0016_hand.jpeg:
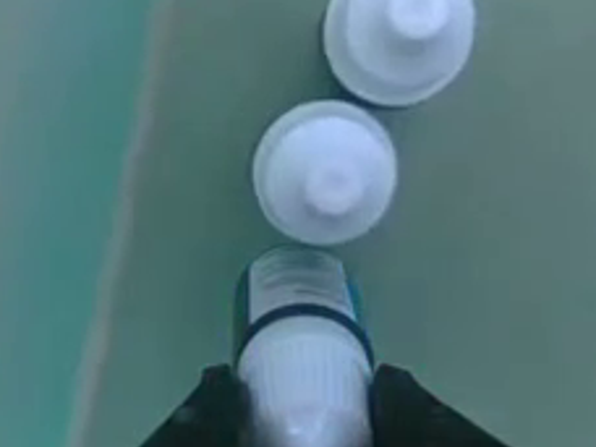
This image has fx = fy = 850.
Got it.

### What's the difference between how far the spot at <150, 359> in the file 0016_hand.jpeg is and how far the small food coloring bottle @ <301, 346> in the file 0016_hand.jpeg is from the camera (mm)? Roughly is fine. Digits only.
40

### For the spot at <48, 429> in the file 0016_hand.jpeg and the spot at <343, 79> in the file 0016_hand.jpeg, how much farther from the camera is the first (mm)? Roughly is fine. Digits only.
42

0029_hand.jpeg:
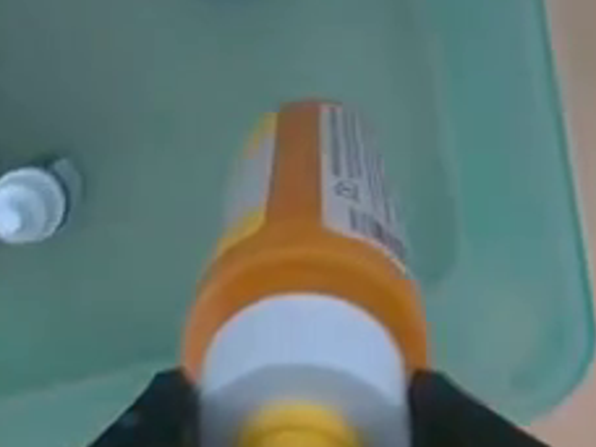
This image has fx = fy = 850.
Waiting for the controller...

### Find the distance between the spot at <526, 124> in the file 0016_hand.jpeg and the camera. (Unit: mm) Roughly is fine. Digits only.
137

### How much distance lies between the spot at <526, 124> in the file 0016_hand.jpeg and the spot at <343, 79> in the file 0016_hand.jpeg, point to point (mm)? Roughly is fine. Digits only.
47

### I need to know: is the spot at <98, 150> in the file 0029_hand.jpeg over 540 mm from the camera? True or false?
false

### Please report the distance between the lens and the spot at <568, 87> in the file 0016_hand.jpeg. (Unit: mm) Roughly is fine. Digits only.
137

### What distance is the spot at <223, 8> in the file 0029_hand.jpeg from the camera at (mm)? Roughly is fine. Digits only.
228

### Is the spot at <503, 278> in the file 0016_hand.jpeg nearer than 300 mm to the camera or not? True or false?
true

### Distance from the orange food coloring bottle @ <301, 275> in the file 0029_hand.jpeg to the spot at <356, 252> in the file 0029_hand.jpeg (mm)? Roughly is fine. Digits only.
9

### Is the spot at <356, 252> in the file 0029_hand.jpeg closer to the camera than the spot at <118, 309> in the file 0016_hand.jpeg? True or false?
true

